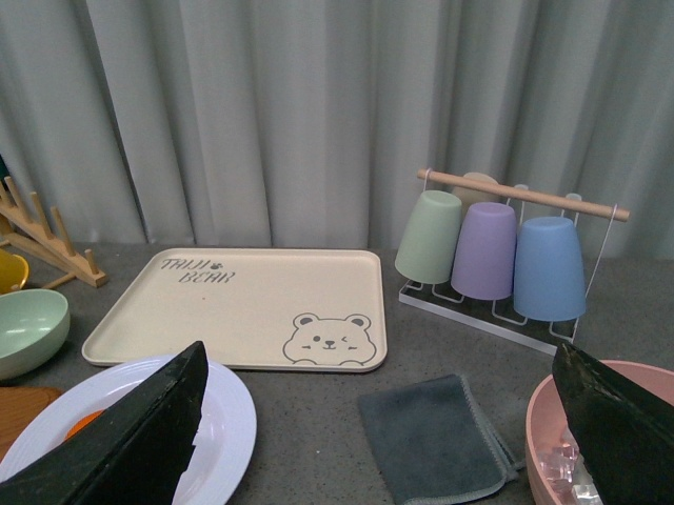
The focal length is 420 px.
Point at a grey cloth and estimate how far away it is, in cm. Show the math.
Pixel: (440, 455)
Edge pixels: (376, 459), (491, 428)
Span in pixels = √((491 − 376)² + (459 − 428)²) = 119 px
Real span ≈ 11.9 cm
Depth = focal length × real span ÷ span in pixels = 420 × 11.9 ÷ 119 = 42.0 cm
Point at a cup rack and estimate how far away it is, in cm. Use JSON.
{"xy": [495, 318], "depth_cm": 56.2}
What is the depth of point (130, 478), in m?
0.07
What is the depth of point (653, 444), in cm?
7.2
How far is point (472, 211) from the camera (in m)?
0.51
